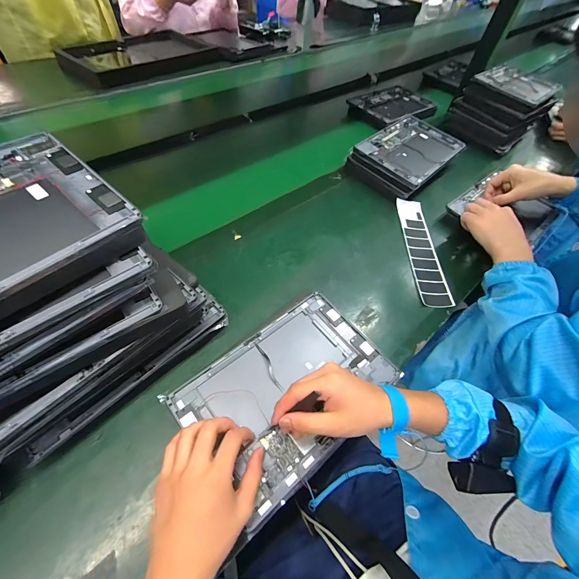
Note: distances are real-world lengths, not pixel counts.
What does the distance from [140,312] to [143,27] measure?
125.0cm

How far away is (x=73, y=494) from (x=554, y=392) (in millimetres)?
557

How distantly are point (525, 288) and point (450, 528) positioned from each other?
14.59 inches

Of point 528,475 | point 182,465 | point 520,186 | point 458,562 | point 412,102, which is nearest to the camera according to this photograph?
point 182,465

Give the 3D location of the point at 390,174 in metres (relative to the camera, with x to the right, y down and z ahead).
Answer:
(0.214, -0.243, 0.609)

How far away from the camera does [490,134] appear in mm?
725

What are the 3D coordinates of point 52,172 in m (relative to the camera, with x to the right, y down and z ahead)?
(-0.230, -0.114, 0.281)

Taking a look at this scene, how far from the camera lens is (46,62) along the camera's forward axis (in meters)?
0.989

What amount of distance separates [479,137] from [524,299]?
22.48 inches

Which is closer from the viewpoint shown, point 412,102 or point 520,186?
point 520,186

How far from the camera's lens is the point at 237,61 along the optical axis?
1.024 meters

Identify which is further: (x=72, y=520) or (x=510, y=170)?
(x=510, y=170)

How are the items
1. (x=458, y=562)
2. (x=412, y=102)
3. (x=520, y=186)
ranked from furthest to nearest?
(x=412, y=102)
(x=520, y=186)
(x=458, y=562)

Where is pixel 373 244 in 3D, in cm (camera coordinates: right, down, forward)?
(16.3, -8.8, 56.3)

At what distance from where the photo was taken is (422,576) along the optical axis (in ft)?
1.178

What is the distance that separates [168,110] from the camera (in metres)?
1.380

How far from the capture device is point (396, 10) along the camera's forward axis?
4.864ft

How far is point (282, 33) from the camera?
1.151 m

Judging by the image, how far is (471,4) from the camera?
1744 millimetres

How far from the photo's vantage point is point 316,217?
580mm

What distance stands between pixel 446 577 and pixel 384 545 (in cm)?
7.7

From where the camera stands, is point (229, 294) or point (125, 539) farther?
point (229, 294)

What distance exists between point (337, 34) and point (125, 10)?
40.27 inches
